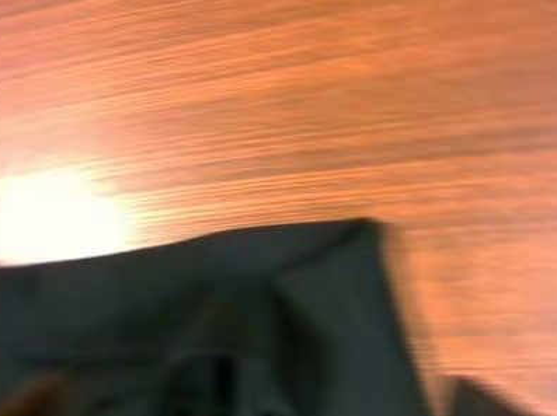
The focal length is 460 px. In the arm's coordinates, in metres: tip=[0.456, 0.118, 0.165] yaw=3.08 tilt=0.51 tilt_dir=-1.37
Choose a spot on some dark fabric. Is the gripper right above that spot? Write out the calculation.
Dark fabric: at (222, 339)
Spot straight below the gripper: (309, 307)
Gap right in the picture ≈ -0.050 m
Gap up in the picture ≈ -0.020 m
Picture right, in the arm's axes = (cos(yaw), sin(yaw)) = (cos(3.08), sin(3.08)) = (-0.998, 0.062)
Picture up, in the arm's axes = (-sin(yaw), cos(yaw)) = (-0.062, -0.998)
Move = gap right · picture right + gap up · picture up = -0.050 · (-0.998, 0.062) + (-0.020) · (-0.062, -0.998) = (0.051, 0.017) m
New position = tip + move = (0.456, 0.118) + (0.051, 0.017) = (0.507, 0.135) m
Length of the move = √(0.051² + 0.017²) = 0.054 m
Lined up (within 0.02 m)? 0.054 ≥ 0.02, so no
